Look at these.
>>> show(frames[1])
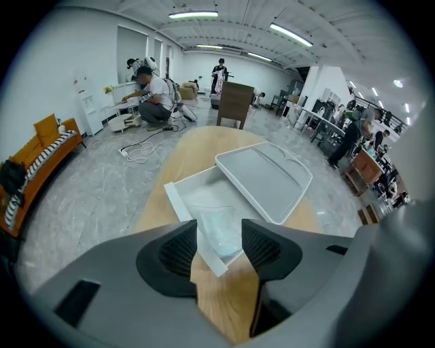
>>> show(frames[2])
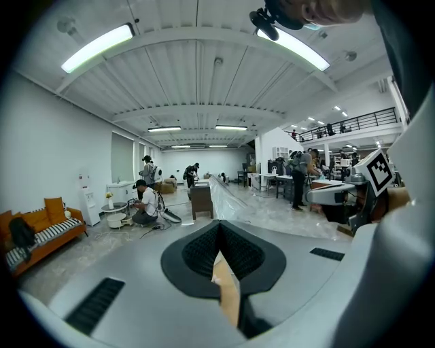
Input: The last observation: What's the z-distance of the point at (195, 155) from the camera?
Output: About 585.2 cm
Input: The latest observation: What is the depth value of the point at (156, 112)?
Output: About 233.9 cm
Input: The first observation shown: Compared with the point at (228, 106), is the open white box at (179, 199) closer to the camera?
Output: Yes
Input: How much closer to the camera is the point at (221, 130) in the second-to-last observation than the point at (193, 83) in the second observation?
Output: 114.7 cm
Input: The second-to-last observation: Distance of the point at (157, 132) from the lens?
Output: About 137.1 cm
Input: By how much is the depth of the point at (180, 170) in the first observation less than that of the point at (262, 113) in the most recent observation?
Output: 253.8 cm
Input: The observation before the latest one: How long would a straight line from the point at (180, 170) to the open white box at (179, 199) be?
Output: About 16.4 cm
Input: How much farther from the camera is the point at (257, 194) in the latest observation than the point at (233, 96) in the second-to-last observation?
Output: 269.6 cm
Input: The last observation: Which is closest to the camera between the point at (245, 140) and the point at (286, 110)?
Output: The point at (286, 110)
